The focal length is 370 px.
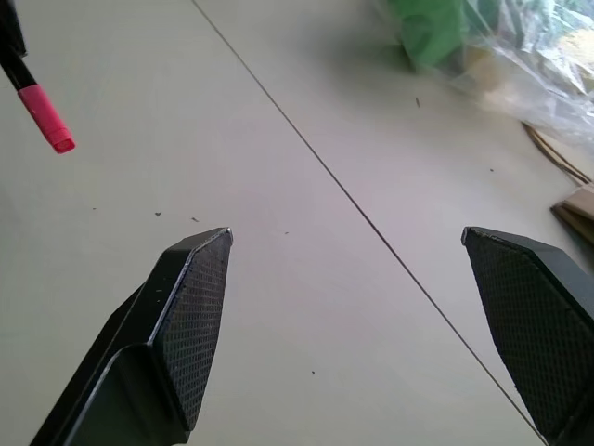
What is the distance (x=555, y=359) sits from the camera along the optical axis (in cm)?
6.5

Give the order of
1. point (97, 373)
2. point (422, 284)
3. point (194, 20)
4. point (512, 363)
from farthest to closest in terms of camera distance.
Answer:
point (194, 20) → point (422, 284) → point (512, 363) → point (97, 373)

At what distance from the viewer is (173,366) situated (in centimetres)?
6.3

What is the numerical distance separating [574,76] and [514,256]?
1.194ft

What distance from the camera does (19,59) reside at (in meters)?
0.153

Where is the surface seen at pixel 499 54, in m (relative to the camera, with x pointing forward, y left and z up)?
(0.336, -0.192, 0.156)

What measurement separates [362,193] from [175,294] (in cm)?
22.3

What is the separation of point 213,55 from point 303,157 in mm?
126

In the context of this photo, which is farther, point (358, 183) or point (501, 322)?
point (358, 183)

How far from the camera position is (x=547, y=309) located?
6.7cm

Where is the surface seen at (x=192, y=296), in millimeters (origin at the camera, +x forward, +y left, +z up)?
(72, 20, -15)

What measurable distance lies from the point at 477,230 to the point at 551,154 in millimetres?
372

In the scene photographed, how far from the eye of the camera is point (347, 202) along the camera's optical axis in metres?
0.268

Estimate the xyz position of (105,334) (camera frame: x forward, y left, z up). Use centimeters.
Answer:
(6.0, 3.1, -1.8)

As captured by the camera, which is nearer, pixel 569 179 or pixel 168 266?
pixel 168 266

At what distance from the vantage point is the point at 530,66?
0.338m

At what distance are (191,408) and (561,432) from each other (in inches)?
2.65

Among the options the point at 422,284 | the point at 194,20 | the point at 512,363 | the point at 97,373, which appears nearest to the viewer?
the point at 97,373

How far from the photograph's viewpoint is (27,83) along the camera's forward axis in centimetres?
15.1

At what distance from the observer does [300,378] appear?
0.189 meters

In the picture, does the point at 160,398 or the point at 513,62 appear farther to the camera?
the point at 513,62

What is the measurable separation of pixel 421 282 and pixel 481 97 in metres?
0.242

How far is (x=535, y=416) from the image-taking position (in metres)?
0.070
